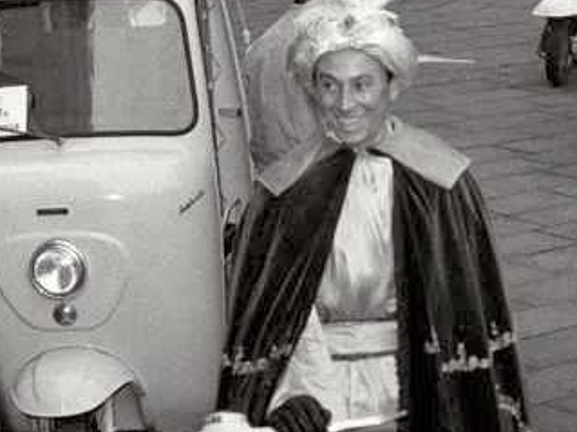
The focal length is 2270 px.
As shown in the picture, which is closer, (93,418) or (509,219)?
(93,418)

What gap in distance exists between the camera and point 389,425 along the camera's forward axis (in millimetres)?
3753

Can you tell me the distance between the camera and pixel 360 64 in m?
4.28

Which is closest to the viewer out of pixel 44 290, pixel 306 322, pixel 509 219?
pixel 306 322

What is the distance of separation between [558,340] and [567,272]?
37.1 inches

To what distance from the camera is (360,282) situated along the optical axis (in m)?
4.32

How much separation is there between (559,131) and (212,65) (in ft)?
15.3

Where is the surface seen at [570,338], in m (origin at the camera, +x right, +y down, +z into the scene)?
(0.97, 0.42, 7.74)

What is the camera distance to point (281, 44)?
22.4 feet

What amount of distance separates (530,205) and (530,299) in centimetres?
148

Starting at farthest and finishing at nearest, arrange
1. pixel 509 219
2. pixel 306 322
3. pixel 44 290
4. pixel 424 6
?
pixel 424 6
pixel 509 219
pixel 44 290
pixel 306 322

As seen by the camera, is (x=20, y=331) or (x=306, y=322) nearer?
(x=306, y=322)

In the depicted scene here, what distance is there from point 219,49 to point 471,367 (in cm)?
285

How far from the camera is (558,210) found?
9615 mm

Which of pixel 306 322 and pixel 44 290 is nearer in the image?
pixel 306 322

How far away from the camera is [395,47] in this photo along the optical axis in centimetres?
428

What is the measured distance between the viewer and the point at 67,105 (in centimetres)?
644

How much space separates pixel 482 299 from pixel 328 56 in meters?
0.54

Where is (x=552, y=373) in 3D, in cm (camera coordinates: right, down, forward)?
(86, 51, 735)

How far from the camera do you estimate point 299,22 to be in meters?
4.32

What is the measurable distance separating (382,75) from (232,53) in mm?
2775

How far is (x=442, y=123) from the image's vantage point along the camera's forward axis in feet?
37.7

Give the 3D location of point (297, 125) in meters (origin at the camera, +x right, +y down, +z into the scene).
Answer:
(0.03, -0.27, 6.70)
